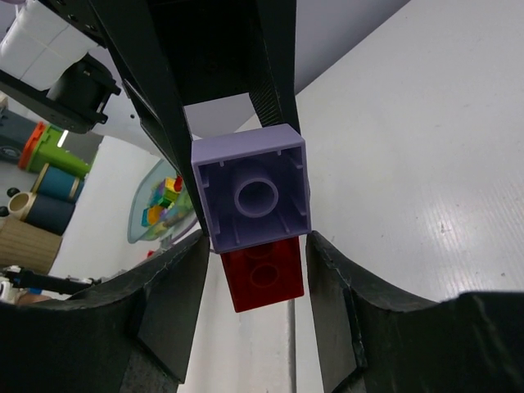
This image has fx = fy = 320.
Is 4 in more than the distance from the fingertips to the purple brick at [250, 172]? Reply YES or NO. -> YES
